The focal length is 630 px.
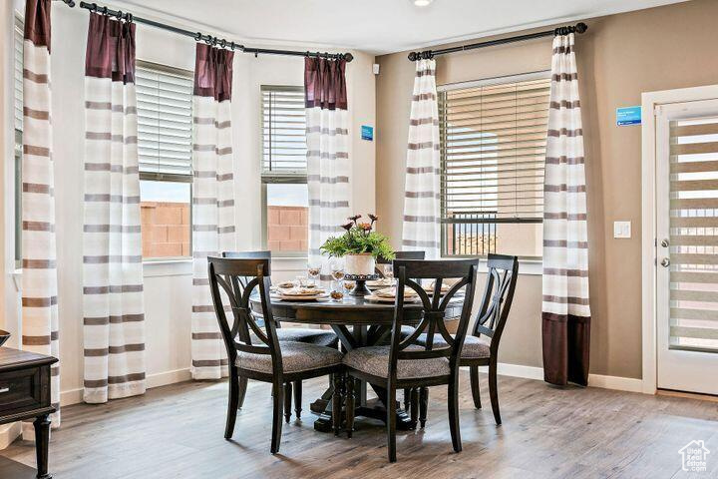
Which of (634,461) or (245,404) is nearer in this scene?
(634,461)

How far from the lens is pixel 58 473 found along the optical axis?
290 cm

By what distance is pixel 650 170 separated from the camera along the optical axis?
4.39 meters

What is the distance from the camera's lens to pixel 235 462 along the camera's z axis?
303 centimetres

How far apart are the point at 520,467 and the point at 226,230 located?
9.28 ft

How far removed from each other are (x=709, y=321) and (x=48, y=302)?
4.13 meters

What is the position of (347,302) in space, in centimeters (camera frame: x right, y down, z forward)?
(-6, 32, 322)

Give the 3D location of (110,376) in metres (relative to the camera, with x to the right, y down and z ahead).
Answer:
(-1.64, 0.91, 4.18)

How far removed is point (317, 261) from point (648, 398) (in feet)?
8.67

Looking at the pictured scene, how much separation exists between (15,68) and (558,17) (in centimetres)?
364

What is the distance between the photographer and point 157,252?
4.69 metres

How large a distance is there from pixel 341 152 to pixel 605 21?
224 cm

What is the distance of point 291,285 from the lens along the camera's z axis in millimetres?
3801

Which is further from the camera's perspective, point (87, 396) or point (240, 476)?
point (87, 396)

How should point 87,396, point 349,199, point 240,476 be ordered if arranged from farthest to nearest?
point 349,199, point 87,396, point 240,476

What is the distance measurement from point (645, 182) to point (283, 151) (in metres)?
2.81

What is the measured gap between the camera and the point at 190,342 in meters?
4.80

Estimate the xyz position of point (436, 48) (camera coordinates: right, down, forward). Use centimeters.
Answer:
(66, -163, 539)

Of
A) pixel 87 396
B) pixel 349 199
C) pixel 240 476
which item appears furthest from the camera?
pixel 349 199

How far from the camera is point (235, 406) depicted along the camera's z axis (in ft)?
10.9

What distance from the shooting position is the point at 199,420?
3.74 meters

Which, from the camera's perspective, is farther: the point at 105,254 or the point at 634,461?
the point at 105,254

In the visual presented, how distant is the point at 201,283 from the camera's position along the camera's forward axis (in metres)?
4.70
